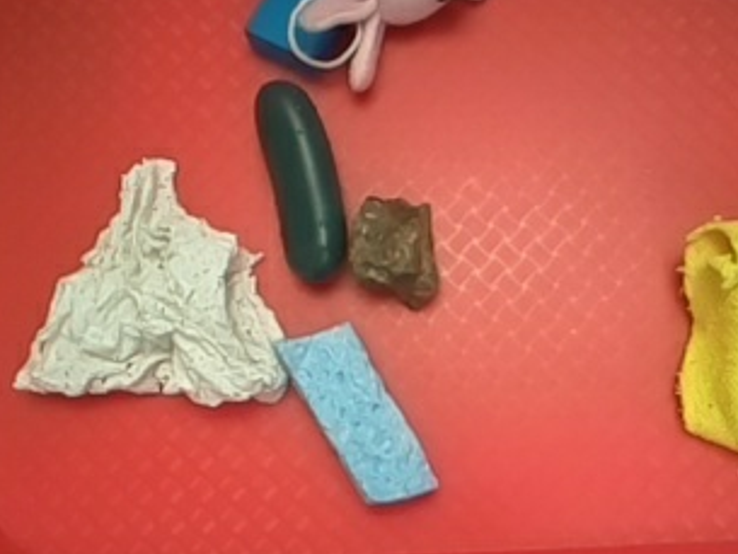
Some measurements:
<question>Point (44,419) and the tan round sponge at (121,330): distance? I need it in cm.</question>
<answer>There isn't a tan round sponge in this view.</answer>
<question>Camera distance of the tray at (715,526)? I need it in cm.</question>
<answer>26.3 centimetres</answer>
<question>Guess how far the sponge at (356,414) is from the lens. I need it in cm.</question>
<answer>27.6 centimetres</answer>
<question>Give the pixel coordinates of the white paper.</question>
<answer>(160,301)</answer>
